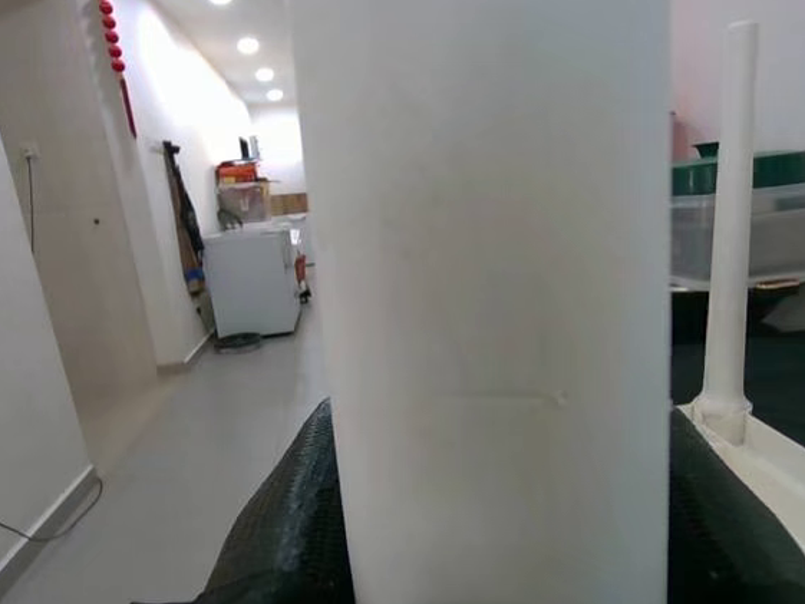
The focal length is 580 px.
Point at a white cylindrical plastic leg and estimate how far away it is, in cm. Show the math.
Pixel: (721, 408)
Endpoints: (721, 436), (730, 27)
Span in pixels = sqrt((730 - 721)^2 + (436 - 27)^2) = 409 px
Physical span ≈ 41.8 cm
Depth = focal length * physical span / span in pixels = 580 * 41.8 / 409 = 59.3 cm
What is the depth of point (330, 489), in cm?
6.7
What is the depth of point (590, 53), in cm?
7.0
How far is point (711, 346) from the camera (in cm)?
66.4
